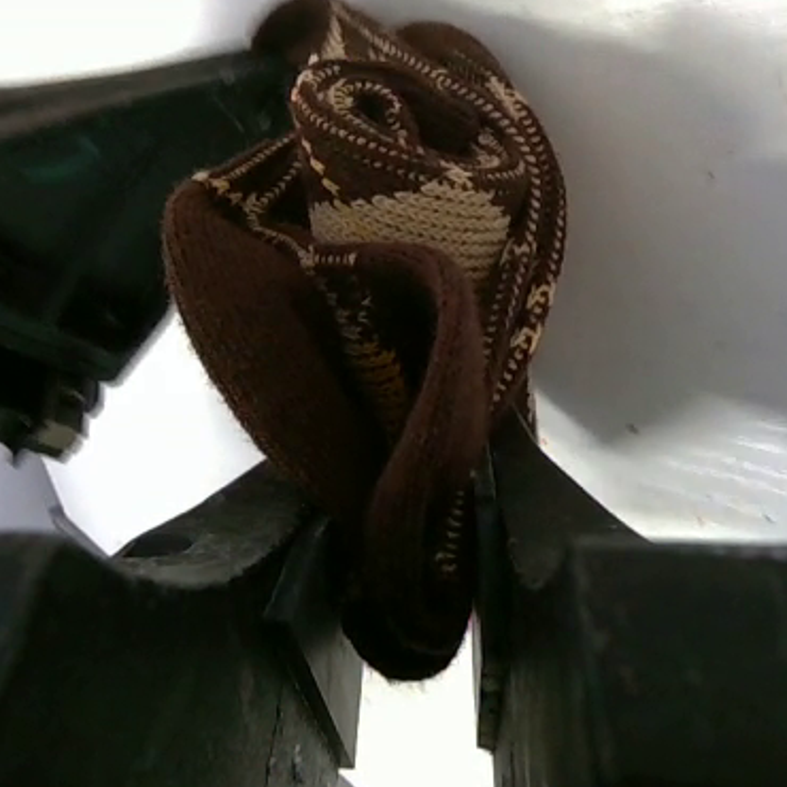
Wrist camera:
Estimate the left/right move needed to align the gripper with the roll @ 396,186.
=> 2 mm to the left
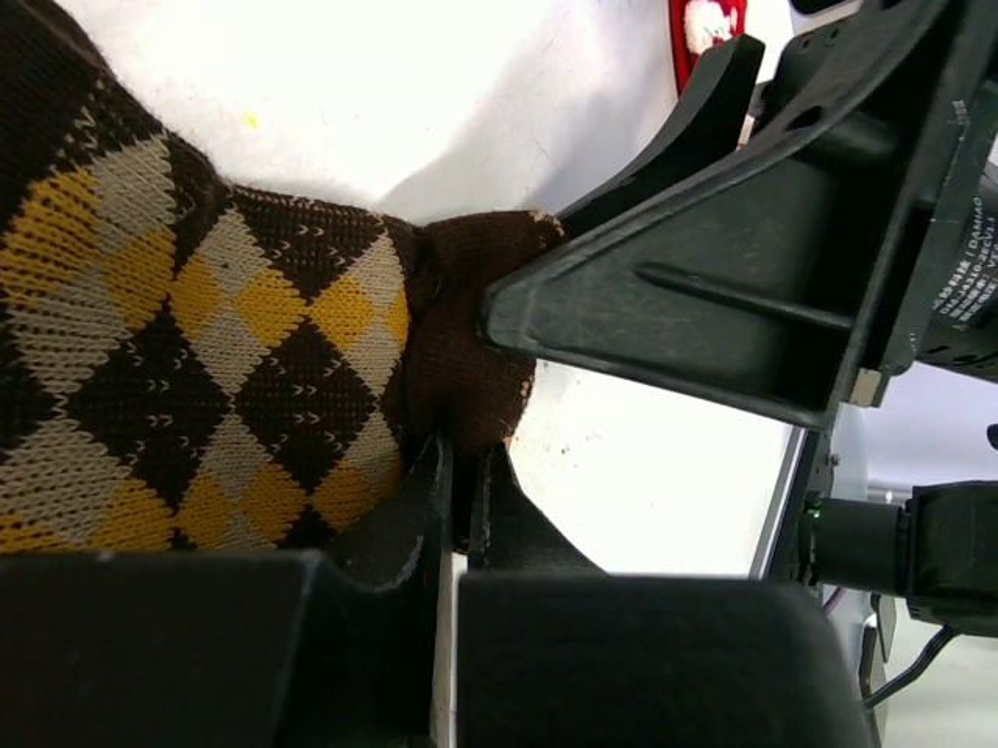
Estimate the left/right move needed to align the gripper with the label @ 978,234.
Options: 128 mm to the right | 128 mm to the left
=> 128 mm to the right
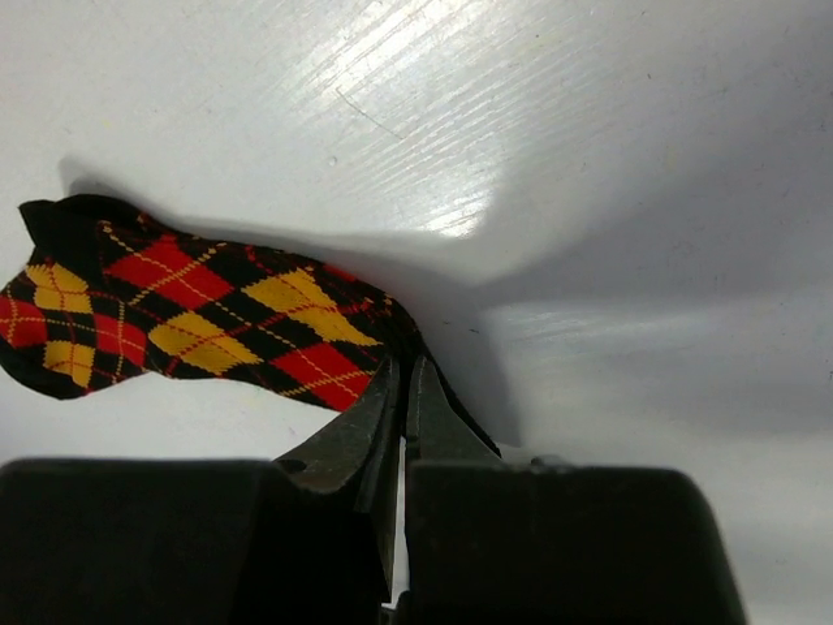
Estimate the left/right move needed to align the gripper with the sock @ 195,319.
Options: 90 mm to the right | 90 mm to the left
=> 90 mm to the left
